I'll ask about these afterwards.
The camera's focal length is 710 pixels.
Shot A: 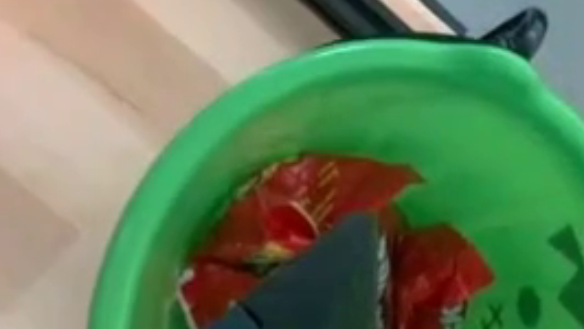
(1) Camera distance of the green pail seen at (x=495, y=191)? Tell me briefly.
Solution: Somewhere near 260 millimetres.
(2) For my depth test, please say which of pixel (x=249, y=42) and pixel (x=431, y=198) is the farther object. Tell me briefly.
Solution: I'd go with pixel (x=249, y=42).
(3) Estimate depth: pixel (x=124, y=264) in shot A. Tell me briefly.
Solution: Roughly 187 millimetres from the viewpoint.
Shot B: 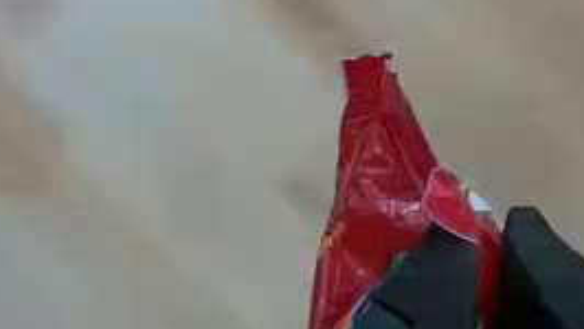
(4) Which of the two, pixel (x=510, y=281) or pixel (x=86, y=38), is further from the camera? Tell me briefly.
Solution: It would be pixel (x=86, y=38).
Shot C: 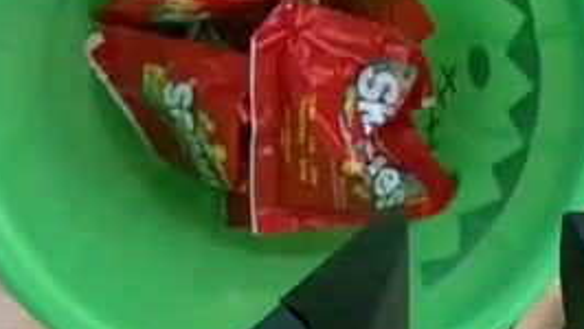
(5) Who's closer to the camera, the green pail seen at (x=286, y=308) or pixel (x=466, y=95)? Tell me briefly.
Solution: That would be the green pail seen at (x=286, y=308).
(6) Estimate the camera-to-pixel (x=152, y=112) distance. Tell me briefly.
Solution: 257 millimetres.
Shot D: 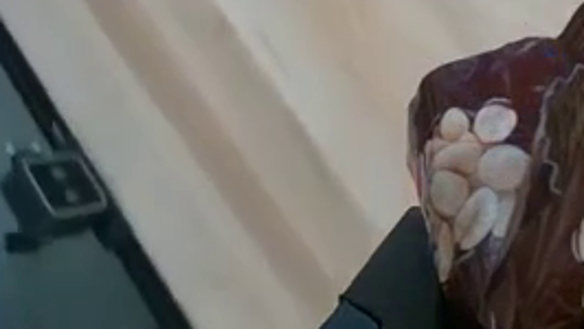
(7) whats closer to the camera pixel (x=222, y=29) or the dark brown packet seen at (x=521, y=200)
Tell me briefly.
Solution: The dark brown packet seen at (x=521, y=200) is closest.
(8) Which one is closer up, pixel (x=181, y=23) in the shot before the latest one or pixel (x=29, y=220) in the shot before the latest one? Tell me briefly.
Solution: It looks like pixel (x=29, y=220) in the shot before the latest one is nearer.
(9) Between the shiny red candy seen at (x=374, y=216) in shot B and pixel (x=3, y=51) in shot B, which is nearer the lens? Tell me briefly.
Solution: The shiny red candy seen at (x=374, y=216) in shot B sits closer.
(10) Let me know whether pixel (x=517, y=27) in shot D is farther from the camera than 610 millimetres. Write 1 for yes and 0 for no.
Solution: 0
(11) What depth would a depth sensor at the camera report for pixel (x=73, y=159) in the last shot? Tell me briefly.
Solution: I'd say 511 millimetres.
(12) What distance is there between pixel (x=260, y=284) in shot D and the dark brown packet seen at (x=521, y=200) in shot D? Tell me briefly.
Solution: About 400 millimetres, straight-line.
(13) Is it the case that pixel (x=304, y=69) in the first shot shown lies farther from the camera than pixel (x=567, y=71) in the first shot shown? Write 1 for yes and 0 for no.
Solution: 0
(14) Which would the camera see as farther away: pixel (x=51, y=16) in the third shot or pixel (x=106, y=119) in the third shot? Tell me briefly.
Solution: I think pixel (x=106, y=119) in the third shot.
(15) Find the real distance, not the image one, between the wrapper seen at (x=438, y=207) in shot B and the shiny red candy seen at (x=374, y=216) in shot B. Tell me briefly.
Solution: Looks like 13 millimetres.
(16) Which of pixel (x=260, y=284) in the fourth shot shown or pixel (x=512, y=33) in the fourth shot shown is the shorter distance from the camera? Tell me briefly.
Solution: Looks like pixel (x=512, y=33) in the fourth shot shown.
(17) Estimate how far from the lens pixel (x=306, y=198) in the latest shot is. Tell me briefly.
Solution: Around 445 millimetres.
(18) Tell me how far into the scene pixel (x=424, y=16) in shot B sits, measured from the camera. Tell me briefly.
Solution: Approximately 278 millimetres.
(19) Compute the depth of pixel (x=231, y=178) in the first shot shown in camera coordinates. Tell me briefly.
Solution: It's 243 millimetres away.
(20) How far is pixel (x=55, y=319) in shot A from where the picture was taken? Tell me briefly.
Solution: The camera is 312 millimetres from pixel (x=55, y=319) in shot A.
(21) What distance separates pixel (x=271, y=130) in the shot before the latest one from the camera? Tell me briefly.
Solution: 239 millimetres from the camera.
